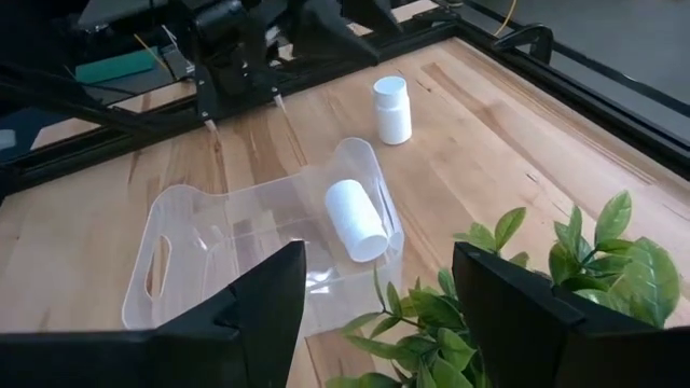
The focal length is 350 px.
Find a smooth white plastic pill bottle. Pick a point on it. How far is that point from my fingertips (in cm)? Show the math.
Where the fingertips would meet: pixel (384, 255), depth ≈ 10.9 cm
Smooth white plastic pill bottle: pixel (356, 220), depth ≈ 30.0 cm
Ahead = object depth − fingertip depth = 30.0 − 10.9 = 19.1 cm
Right of the fingertips ≈ -0.5 cm
Down from the fingertips ≈ 0.2 cm
Straight-line distance = √(ahead² + right² + down²) = √(19.1² + (-0.5)² + 0.2²) = 19.1 cm
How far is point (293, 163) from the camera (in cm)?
43.5
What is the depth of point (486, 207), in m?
0.333
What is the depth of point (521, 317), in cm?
7.0
